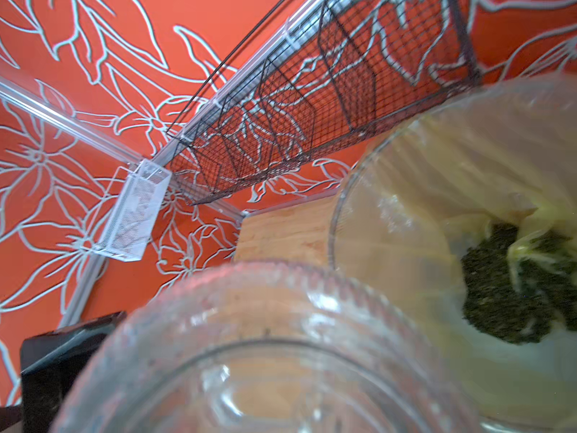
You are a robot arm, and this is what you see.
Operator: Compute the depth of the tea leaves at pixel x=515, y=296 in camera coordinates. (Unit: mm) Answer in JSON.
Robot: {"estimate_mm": 375}
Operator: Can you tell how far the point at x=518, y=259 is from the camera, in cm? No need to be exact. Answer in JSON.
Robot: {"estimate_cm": 38}
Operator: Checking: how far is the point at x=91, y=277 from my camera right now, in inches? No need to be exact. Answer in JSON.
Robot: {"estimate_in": 25}
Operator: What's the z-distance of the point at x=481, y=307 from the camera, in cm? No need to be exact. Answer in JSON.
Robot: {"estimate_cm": 39}
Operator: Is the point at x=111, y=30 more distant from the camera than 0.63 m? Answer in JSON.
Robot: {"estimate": false}
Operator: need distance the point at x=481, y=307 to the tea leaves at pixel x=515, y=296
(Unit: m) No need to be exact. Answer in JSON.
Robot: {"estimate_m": 0.04}
